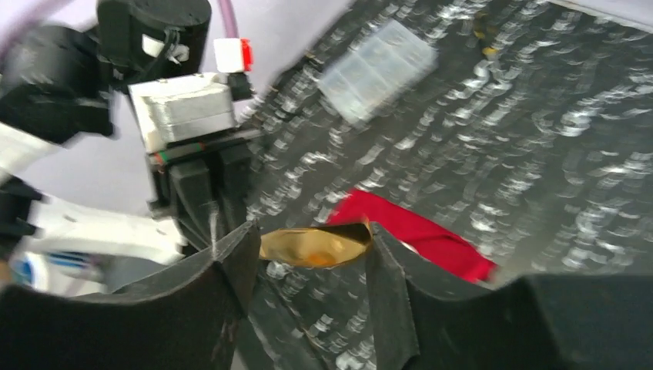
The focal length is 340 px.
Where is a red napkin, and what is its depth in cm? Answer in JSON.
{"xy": [436, 243], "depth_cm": 48.9}
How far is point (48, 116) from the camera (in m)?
0.240
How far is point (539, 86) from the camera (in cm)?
53.2
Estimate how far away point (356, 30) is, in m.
0.755
